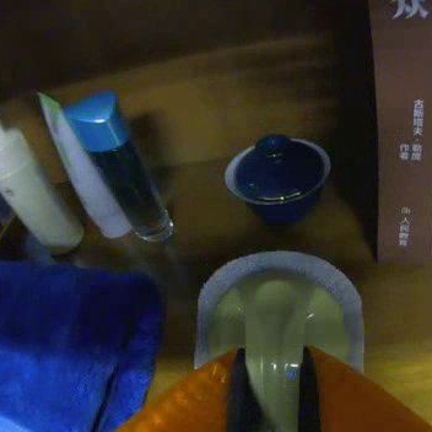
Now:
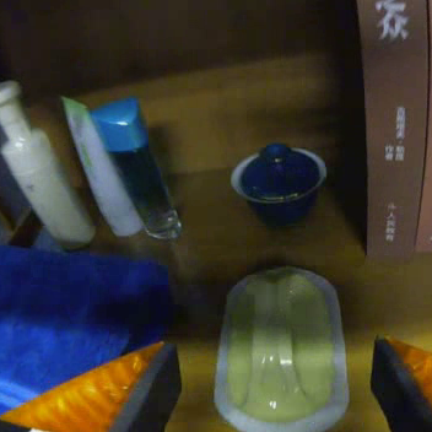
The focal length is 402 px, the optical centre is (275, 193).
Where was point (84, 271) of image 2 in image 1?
[63, 288]
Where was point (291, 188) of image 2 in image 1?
[292, 186]
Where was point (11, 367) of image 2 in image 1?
out of view
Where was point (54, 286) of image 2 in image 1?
[33, 306]
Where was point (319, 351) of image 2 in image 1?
hidden
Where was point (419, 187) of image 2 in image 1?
out of view
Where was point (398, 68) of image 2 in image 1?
[415, 54]
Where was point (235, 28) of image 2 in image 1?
[225, 8]
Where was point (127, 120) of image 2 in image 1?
[104, 117]
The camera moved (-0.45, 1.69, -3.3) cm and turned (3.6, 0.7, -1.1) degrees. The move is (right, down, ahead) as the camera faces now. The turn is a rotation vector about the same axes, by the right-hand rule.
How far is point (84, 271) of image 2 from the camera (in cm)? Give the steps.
Match in image 1: (63, 288)
Lens distortion: too large to triangulate
Depth by eye: about 22.9 cm
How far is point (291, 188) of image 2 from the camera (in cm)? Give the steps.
Match in image 1: (292, 186)
Lens distortion: small
Corrected for the turn = (292, 186) rotated by (-3.6, -0.7, 1.1) degrees = (287, 212)
Parallax in y = 212 - 188 = 24 px
Pixels from centre = 212 - 193 = 19 px
Depth = (focal length * move down - pixels from centre * move ahead) / parallax = (402 * 1.69 - 19 * (-3.3)) / 24 = (679.38 - (-62.7)) / 24 = 742.08 / 24 = 30.9 cm
